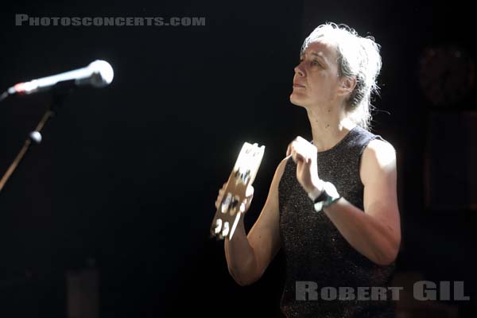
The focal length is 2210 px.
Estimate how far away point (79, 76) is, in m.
4.572
